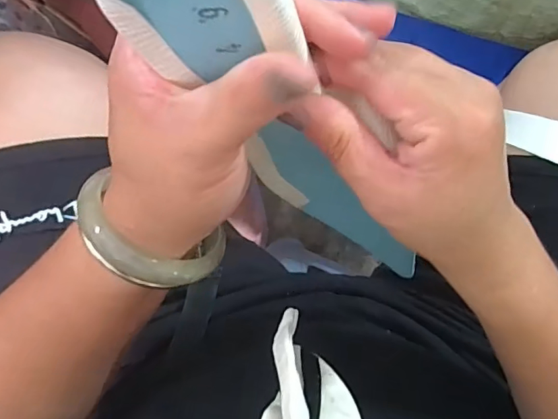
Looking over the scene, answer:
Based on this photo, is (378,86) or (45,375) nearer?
(378,86)

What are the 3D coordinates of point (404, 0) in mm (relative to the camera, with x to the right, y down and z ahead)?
(127, -211, 467)

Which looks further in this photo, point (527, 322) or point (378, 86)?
point (527, 322)

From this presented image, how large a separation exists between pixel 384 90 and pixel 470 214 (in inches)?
2.31

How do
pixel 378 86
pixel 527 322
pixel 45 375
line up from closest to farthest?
pixel 378 86, pixel 527 322, pixel 45 375

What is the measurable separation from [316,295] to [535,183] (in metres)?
0.198

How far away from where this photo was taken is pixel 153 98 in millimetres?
180

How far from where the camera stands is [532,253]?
0.722ft

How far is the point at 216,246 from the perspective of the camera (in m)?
0.258

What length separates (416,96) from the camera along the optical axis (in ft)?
0.581

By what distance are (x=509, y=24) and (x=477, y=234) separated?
1.182 feet

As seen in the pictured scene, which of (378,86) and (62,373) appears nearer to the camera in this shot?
(378,86)

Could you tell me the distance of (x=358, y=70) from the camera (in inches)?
7.29

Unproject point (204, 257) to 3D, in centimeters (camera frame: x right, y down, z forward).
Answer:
(-3.4, 2.2, 25.4)

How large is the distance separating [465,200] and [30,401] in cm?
22.5

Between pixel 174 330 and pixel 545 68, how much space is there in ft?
1.219

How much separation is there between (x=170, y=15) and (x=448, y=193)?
0.383 feet

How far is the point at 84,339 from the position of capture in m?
0.260

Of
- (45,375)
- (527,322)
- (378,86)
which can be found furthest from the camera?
(45,375)

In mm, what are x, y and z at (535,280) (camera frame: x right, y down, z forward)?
(119, 33, 218)

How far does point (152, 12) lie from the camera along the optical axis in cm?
15.2

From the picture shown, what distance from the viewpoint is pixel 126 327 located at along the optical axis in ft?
0.882

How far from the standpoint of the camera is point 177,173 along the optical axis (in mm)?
184
